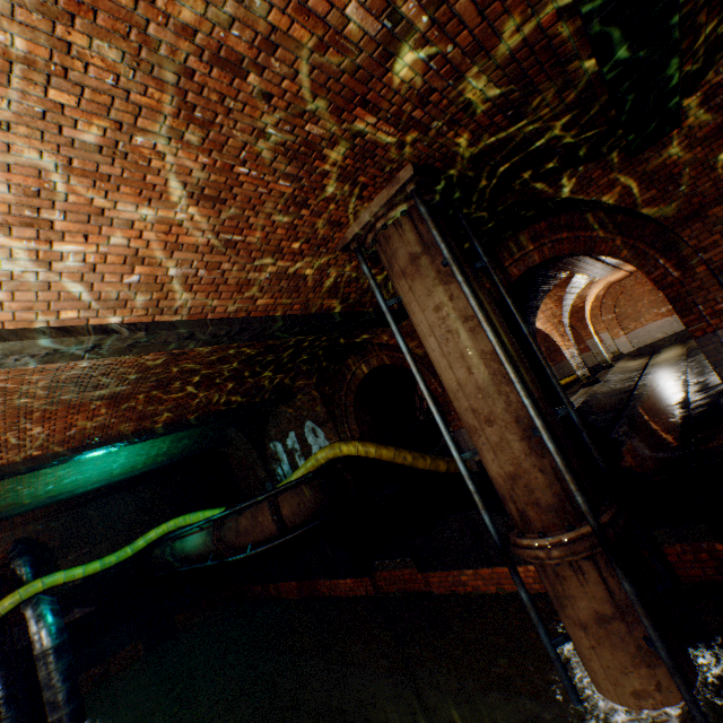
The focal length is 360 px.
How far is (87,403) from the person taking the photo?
20.8 feet

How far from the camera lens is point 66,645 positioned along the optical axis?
30.4 feet

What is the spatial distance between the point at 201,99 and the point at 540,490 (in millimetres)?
4575

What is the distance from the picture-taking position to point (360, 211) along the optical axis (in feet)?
14.8

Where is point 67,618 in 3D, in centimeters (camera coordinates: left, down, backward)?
(1053, 920, -1294)

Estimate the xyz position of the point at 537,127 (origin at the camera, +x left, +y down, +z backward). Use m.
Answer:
(-2.00, -2.66, -4.11)

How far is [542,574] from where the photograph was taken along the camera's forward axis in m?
4.00

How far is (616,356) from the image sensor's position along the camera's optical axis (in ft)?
75.3

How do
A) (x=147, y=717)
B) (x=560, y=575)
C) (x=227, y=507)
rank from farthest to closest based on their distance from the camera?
(x=147, y=717), (x=227, y=507), (x=560, y=575)

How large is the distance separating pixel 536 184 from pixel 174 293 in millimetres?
5450

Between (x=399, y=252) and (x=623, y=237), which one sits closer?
(x=399, y=252)

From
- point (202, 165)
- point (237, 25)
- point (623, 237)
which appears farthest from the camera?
point (623, 237)

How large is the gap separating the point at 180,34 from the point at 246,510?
8980 millimetres

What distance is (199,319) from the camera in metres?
4.60

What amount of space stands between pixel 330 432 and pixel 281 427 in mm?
3099

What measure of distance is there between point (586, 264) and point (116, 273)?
14207 millimetres

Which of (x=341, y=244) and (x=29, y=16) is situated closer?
(x=29, y=16)

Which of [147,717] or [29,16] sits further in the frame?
[147,717]

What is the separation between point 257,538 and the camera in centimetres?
868

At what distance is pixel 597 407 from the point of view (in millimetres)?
12031

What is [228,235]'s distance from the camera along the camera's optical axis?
381cm

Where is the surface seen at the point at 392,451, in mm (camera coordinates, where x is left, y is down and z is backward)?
(-826, 2389, -9617)

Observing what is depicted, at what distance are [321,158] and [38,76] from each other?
204 cm
